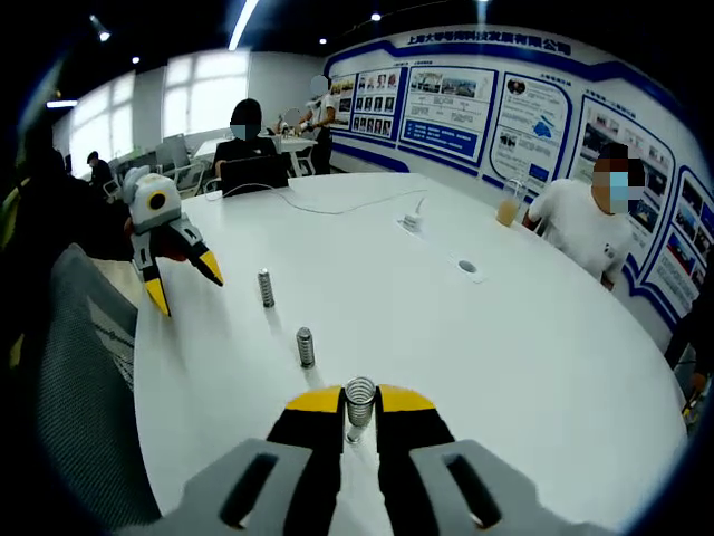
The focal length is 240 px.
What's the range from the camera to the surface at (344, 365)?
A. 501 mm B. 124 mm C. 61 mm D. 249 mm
D
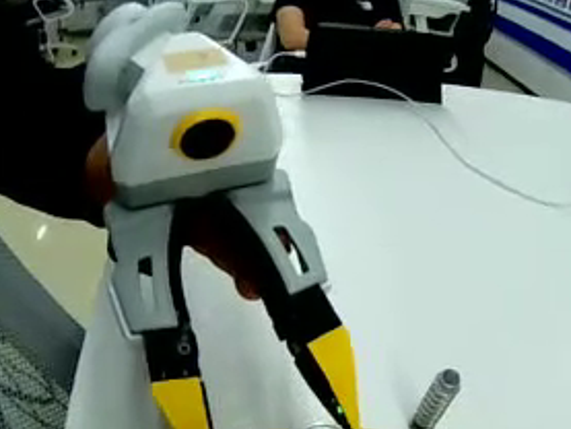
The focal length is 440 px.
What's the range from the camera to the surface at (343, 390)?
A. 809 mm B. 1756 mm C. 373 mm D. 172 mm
D
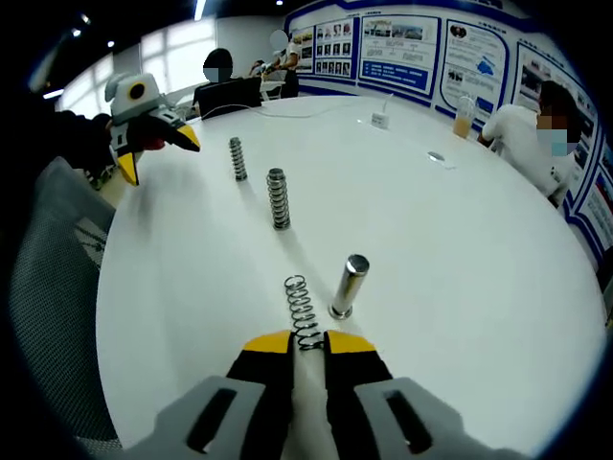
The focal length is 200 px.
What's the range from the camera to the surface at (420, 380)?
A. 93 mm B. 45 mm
A
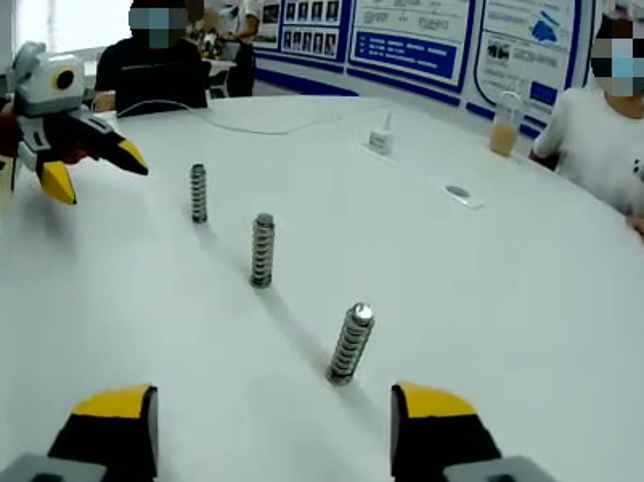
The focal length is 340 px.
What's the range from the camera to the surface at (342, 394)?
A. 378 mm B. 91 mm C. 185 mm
C
